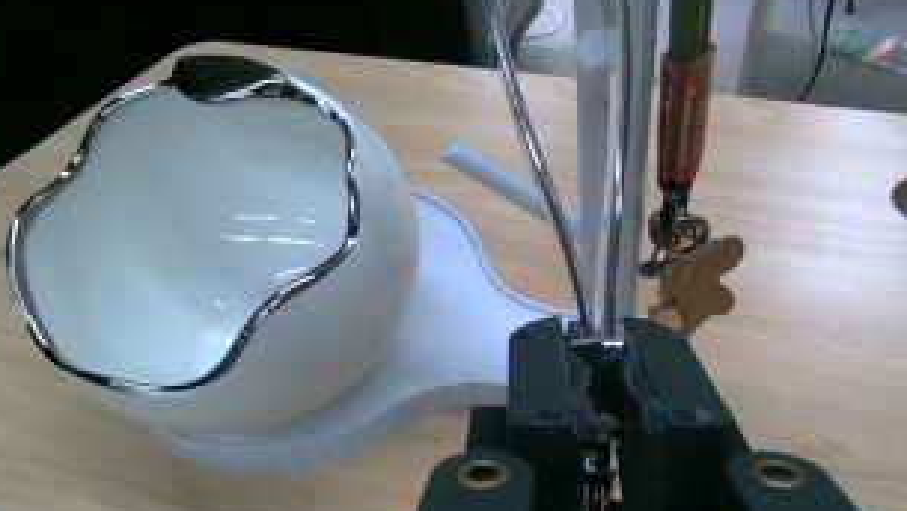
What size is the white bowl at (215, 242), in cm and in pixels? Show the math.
Physical span ≈ 12.2 cm
Edges: (101, 403), (346, 104)
Span in pixels = √((346 - 101)² + (403 - 104)²) = 387 px
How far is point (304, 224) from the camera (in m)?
0.268
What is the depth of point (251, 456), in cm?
24.4
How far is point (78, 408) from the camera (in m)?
0.278
